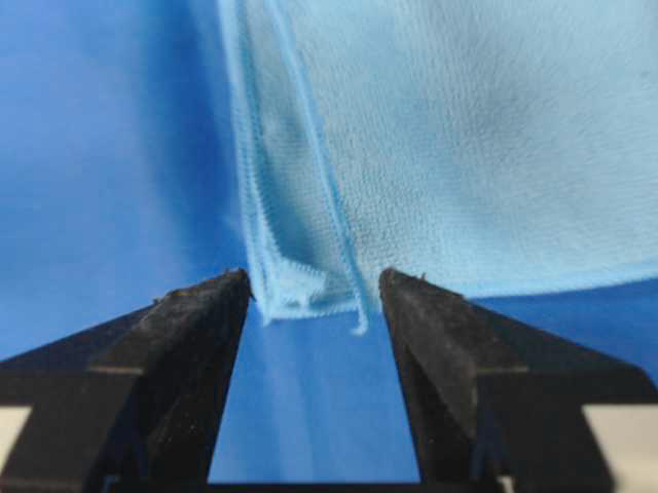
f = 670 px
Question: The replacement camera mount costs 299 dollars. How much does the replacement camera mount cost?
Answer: The replacement camera mount costs 299 dollars.

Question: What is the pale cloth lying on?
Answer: A darker blue surface

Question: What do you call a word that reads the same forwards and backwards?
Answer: A palindrome

Question: How far apart, point to point, are the towel near (452, 135) and point (25, 19)? A rough figure will do. Answer in a sentence.
Answer: The estimated distance from point (25, 19) to the towel near (452, 135) is 162mm.

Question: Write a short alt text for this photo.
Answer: A robot gripper is poised at the corner of a folded light blue cloth.

Question: From where this photo was taken, how far away is the towel near (452, 135)? A rough figure will do. Answer in a sentence.
Answer: The towel near (452, 135) appears at a camera distance of 222mm.

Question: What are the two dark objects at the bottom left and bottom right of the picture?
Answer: Gripper fingers

Question: Depth to point (565, 315), please. A rough figure will do. Answer in a sentence.
Answer: Relative to the camera, point (565, 315) sits at a depth of 236mm.

